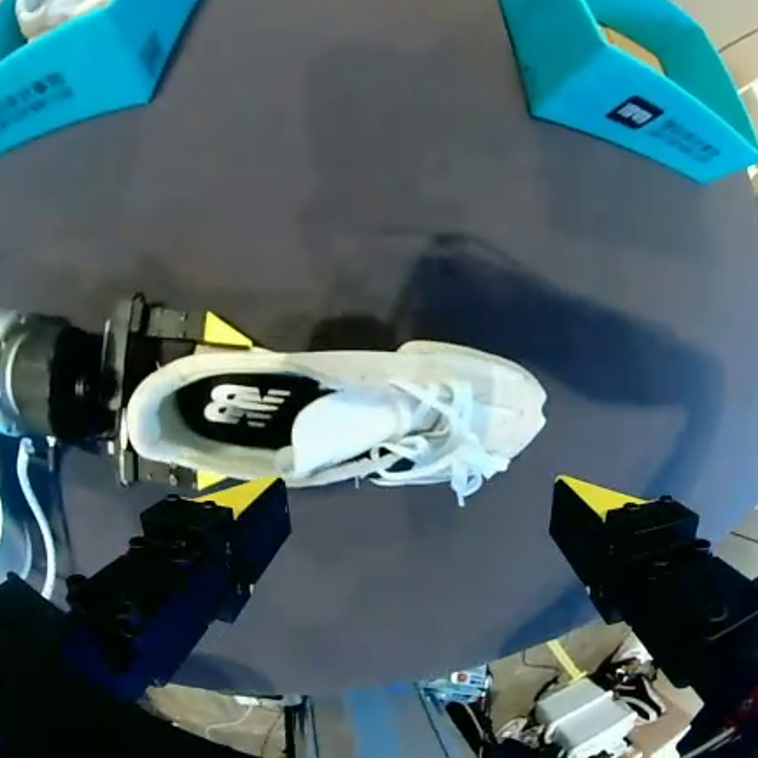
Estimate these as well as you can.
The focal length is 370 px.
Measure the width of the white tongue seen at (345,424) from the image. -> 35 mm.
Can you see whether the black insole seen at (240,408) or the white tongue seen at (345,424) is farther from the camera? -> The black insole.
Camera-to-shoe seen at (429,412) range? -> 211 mm.
